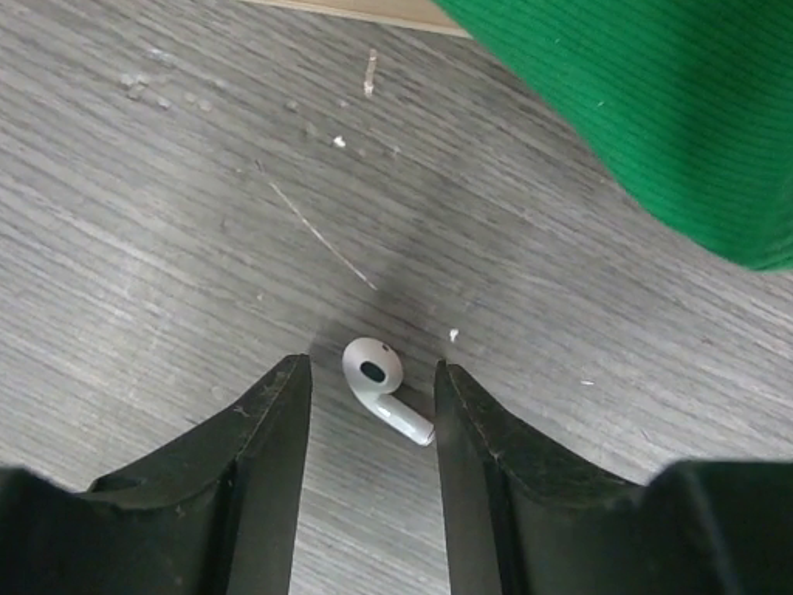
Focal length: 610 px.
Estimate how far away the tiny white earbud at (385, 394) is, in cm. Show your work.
Real size ~ 2.8 cm
Edges: (358, 340), (406, 436)
Size in pixels = sqrt((406 - 358)**2 + (436 - 340)**2) = 107 px
Depth = focal length * real size / size in pixels = 610 * 2.8 / 107 = 16.0 cm
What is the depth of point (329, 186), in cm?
14.8
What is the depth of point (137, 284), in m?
0.153
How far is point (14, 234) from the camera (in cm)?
15.2
